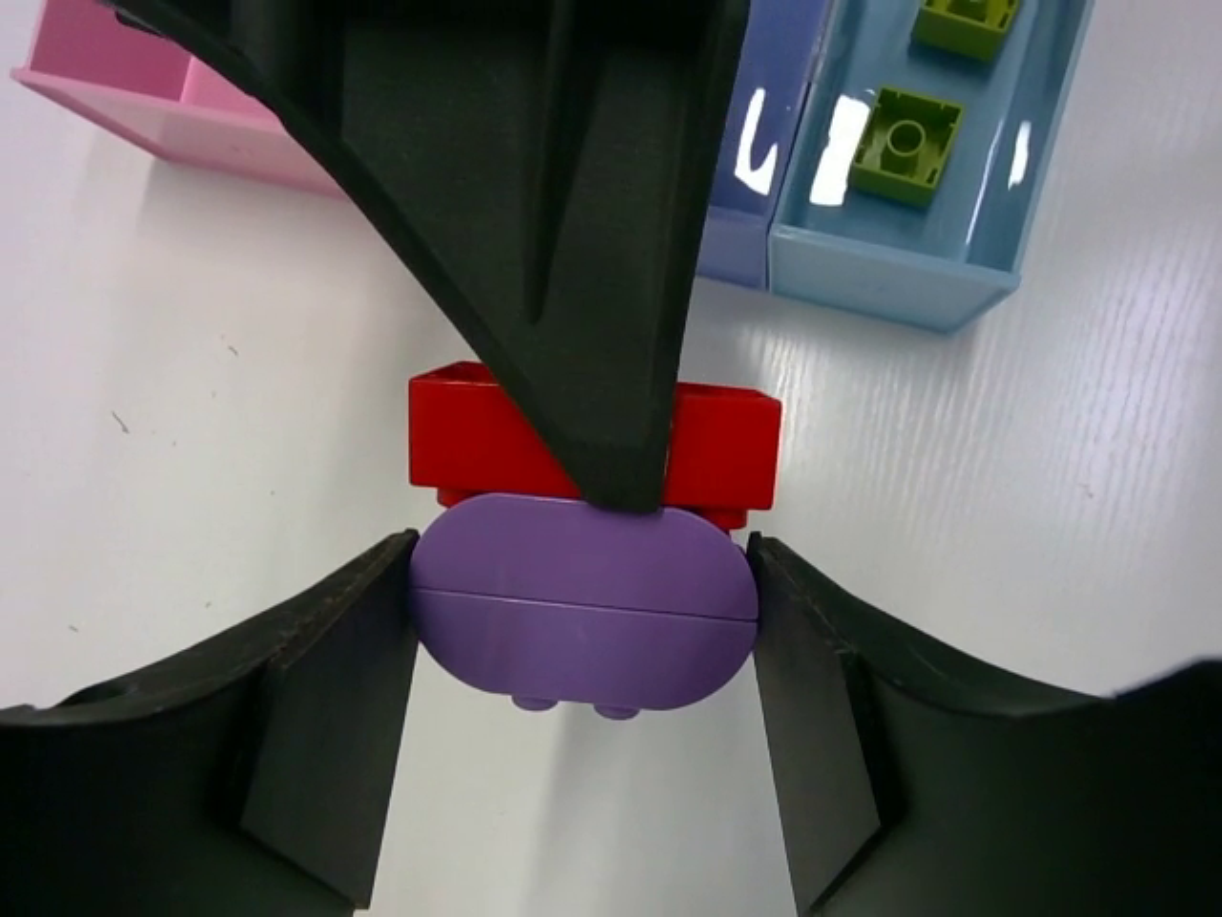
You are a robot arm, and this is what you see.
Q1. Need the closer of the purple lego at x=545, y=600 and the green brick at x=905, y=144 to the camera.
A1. the purple lego

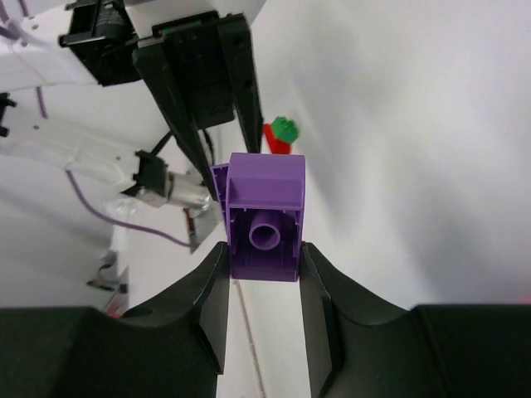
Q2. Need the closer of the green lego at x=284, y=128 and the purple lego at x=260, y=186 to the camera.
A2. the purple lego

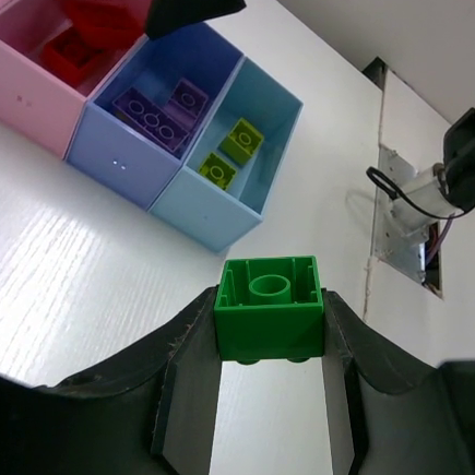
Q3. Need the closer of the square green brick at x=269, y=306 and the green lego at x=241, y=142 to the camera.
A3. the square green brick

